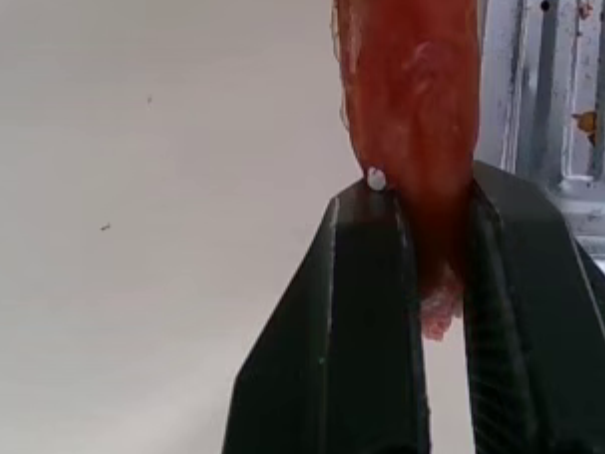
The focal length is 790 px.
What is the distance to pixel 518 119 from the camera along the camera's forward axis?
0.550 feet

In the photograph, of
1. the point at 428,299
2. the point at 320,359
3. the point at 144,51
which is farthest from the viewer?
the point at 144,51

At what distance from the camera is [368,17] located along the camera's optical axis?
0.08 meters

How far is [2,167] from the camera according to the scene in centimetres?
17.8

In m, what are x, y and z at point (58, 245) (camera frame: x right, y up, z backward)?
(-0.053, -0.003, -0.180)

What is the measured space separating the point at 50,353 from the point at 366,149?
121 mm

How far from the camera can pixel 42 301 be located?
18.2cm

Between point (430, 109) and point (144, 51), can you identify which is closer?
point (430, 109)

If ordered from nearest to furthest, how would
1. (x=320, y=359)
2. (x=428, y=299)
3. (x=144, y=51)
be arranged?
(x=320, y=359) < (x=428, y=299) < (x=144, y=51)

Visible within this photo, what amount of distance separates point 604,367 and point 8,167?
5.76 inches

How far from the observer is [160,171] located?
0.18 meters

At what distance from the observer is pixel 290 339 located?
70 mm

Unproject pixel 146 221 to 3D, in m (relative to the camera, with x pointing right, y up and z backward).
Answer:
(-0.034, 0.002, -0.179)

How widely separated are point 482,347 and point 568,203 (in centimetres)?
10.1

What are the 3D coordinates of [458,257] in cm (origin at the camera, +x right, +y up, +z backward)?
(1.8, -0.3, -8.9)

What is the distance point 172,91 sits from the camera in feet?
0.57

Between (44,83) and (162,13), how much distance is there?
0.097 ft

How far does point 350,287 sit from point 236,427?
0.052 feet

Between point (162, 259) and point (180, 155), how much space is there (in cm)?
2.3

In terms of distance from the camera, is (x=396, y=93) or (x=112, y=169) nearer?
(x=396, y=93)

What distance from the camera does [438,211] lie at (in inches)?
3.42

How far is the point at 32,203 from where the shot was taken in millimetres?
179

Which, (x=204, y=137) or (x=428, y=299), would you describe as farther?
(x=204, y=137)
